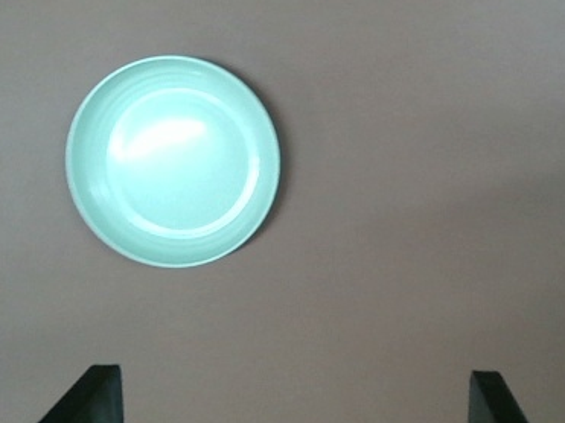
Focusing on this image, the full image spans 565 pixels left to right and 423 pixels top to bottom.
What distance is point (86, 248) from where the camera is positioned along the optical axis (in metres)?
0.61

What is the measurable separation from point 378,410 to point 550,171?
0.30m

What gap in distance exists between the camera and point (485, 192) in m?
0.57

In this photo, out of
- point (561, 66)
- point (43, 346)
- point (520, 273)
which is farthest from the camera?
point (43, 346)

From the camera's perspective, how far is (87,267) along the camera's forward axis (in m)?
0.61

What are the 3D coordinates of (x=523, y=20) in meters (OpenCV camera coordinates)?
(0.230, -0.183, 0.538)

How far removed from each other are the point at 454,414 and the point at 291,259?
23.4 centimetres

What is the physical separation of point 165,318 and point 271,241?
0.14 m

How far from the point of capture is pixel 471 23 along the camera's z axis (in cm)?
54.2

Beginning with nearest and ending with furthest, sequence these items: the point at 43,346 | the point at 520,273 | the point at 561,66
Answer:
the point at 561,66 → the point at 520,273 → the point at 43,346

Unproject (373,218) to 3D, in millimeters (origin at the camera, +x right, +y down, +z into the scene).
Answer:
(91, 7, 580)

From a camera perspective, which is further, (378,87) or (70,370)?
(70,370)

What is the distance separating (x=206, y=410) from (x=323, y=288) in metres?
0.18

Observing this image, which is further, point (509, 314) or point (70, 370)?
point (70, 370)

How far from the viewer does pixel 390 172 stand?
0.57 m

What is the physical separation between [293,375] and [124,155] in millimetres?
277

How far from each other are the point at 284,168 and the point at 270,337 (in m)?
0.17

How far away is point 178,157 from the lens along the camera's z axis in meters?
0.58

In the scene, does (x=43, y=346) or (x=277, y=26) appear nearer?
(x=277, y=26)

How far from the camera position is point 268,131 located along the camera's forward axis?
55.2 cm

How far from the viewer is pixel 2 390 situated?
642mm

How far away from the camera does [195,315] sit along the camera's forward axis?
61.2 cm

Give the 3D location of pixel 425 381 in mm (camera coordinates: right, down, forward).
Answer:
(147, 174, 604)
